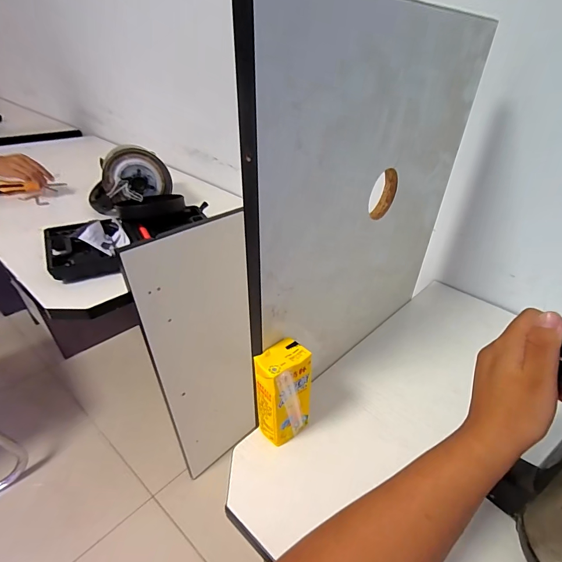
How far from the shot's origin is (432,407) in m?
0.44

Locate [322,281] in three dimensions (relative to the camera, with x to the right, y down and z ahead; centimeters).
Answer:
(5.0, 0.3, 41.0)

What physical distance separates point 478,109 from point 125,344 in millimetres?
1604

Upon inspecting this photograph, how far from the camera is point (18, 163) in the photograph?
1016 millimetres

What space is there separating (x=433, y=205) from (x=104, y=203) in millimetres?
788

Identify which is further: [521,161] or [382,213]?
[521,161]

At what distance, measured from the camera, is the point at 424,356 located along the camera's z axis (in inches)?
21.30

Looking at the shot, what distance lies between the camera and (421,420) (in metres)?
0.43

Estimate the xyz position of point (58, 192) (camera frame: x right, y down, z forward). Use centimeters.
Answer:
(-65.0, -24.9, 113.5)

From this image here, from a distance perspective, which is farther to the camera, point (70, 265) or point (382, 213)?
point (70, 265)

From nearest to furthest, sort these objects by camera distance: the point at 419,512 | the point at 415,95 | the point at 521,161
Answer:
the point at 419,512, the point at 415,95, the point at 521,161

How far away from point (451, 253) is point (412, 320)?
18.0 centimetres

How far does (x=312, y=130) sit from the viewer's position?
0.962ft

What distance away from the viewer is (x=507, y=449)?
0.22m

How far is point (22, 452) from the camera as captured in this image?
1.13m

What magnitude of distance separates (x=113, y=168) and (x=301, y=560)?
3.111ft

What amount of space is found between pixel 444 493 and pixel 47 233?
906 mm

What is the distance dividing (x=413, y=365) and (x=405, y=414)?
4.23 inches

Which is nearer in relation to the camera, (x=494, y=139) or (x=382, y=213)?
(x=382, y=213)

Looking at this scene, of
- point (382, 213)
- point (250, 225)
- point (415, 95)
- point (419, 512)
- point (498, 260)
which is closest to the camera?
point (419, 512)

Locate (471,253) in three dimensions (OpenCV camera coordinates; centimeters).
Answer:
(38.5, -5.2, 67.6)

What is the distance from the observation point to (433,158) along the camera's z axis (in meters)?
0.48

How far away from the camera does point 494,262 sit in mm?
651
